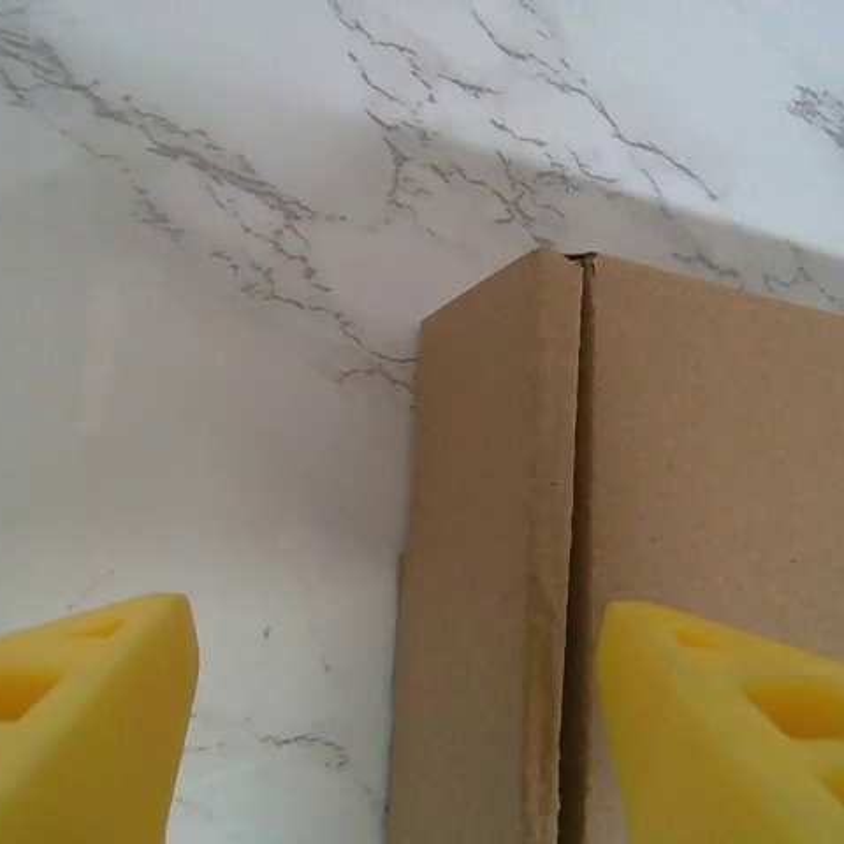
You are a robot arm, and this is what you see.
(1) do i go right to grab the cardboard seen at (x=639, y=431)? Answer yes or no.
Solution: Yes.
(2) Along the gripper's forward direction, how far do the fingertips have left to the cardboard? [centimetres] A rough figure will do.
Solution: The cardboard is 3 cm ahead.
